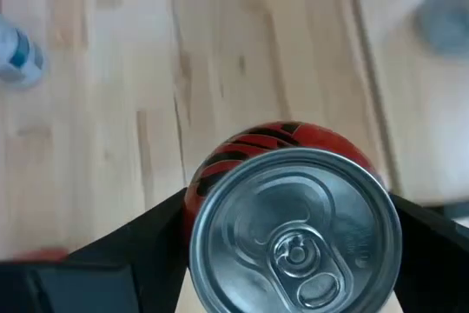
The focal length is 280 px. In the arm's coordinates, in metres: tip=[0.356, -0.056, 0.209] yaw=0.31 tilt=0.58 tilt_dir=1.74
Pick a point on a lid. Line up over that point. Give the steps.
Lid: at (296, 243)
Going straight down, the gripper lands at: (289, 202)
Offset right in the image ≈ -0.005 m (measured parallel to the ground, though from here the point appears right of the landing spot)
Offset up in the image ≈ -0.011 m
Image right, in the arm's axes = (cos(yaw), sin(yaw)) = (cos(0.31), sin(0.31)) = (0.952, 0.305)
Image up, in the arm's axes = (-sin(yaw), cos(yaw)) = (-0.305, 0.952)
Move = offset right × image right + offset up × image up = -0.005 × (0.952, 0.305) + (-0.011) × (-0.305, 0.952) = (-0.001, -0.012) m
New position = tip + move = (0.356, -0.056) + (-0.001, -0.012) = (0.355, -0.068) m
Distance to move = √((-0.001)² + (-0.012)²) = 0.012 m
Lined up before moving (within 0.02 m)? 0.012 < 0.02, so yes
